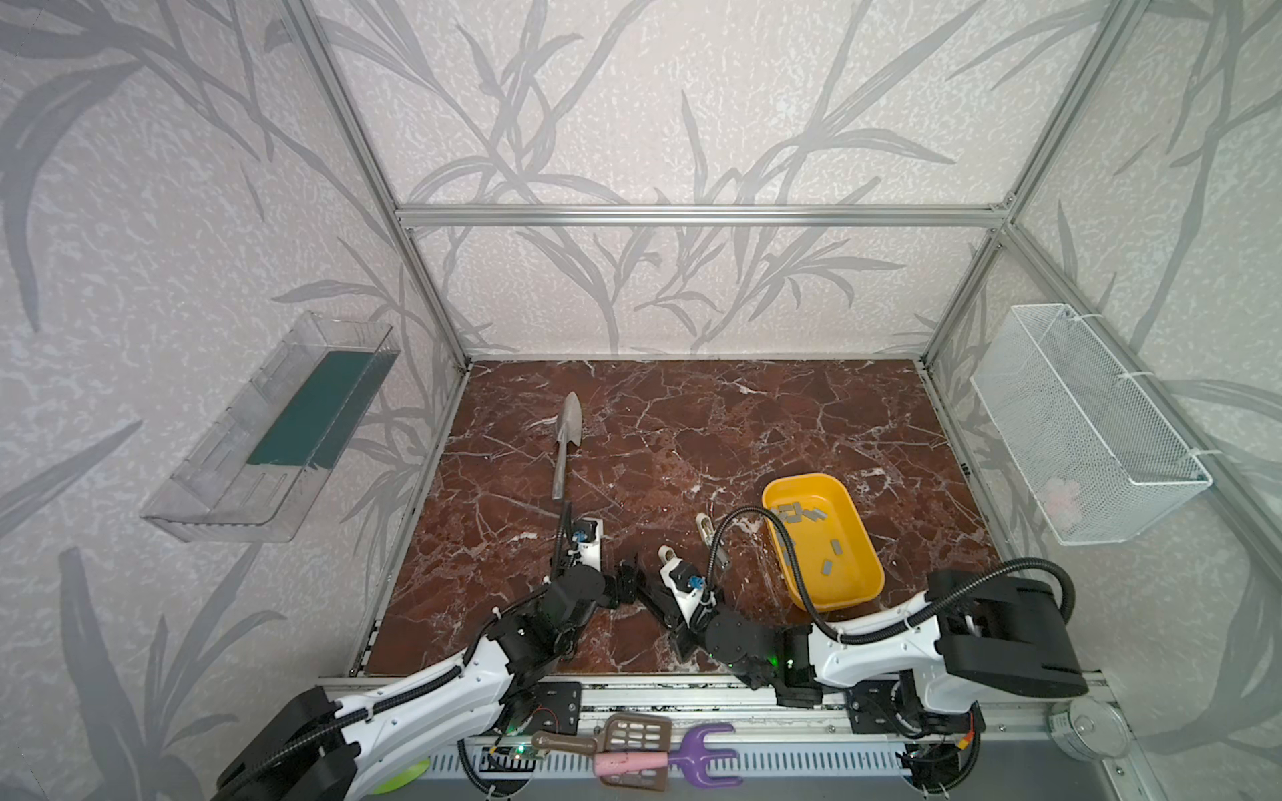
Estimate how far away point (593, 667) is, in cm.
79.9
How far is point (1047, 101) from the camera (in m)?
0.830
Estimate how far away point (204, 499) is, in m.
0.595
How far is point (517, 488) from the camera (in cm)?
100.9
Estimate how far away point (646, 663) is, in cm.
80.2
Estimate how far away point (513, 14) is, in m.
0.733
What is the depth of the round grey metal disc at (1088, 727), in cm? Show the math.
Endpoints: (1080, 755), (1097, 699)
Actual size ~ 8.2 cm
Size in the image = sqrt((1097 - 1080)**2 + (755 - 699)**2) = 59 px
Focal length ~ 490 px
Distance from the camera = focal length * actual size / size in the image = 490 * 8.2 / 59 = 68.1 cm
